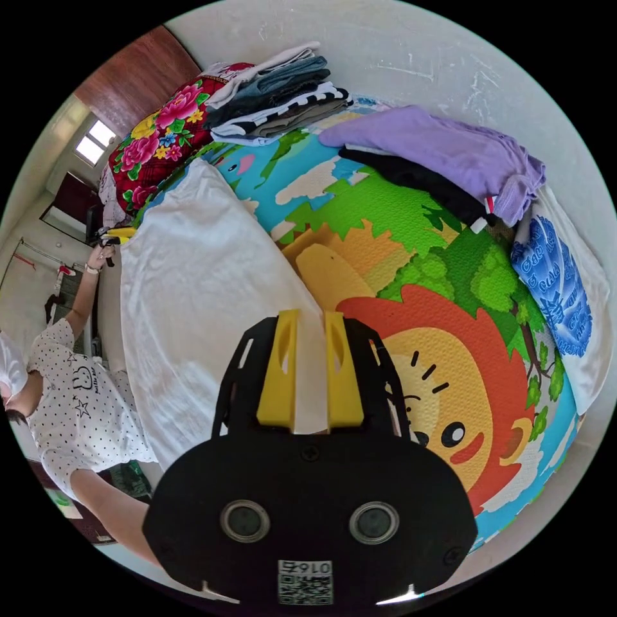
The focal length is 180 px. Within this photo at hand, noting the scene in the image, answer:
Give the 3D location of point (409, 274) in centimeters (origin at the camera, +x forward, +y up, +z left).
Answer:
(24.6, 5.7, -14.8)

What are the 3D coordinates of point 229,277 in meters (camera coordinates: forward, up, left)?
(0.308, 0.064, 0.148)

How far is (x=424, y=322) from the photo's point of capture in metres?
0.225

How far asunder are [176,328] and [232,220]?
25.8 cm

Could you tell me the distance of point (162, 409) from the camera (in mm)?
279

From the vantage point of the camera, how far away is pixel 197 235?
1.210 feet

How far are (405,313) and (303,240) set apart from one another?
0.206 meters

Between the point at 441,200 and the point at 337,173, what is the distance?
0.742ft

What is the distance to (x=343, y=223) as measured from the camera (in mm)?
293

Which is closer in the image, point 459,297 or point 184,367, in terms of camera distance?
point 459,297

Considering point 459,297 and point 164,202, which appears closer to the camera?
point 459,297

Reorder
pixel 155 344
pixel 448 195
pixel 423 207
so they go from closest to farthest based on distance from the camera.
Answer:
pixel 448 195
pixel 423 207
pixel 155 344

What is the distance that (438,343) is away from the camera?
214 millimetres

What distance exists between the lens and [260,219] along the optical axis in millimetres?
346

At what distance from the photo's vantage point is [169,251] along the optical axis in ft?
1.264

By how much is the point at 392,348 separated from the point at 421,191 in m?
0.313

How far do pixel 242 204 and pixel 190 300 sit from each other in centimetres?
25.7

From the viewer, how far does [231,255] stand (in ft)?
1.051

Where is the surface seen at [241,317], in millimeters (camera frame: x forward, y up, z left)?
(278, -8, 111)

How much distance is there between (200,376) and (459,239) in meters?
0.502

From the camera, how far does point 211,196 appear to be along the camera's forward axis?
398mm

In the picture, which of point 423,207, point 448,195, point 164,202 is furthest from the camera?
point 164,202
